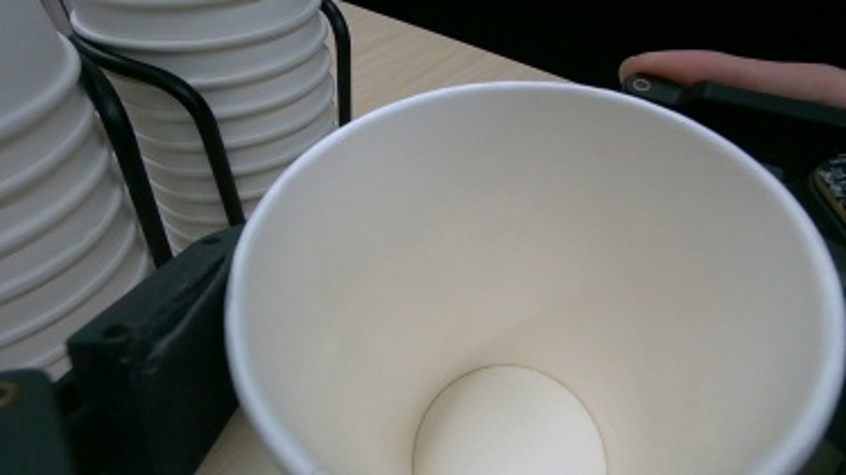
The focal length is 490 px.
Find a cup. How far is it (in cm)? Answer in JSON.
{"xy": [528, 306], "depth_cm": 13.4}
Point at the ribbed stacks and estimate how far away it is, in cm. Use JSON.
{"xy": [200, 68], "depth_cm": 16.4}
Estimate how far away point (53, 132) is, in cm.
12.6
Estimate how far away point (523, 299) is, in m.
0.133
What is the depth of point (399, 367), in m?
0.121
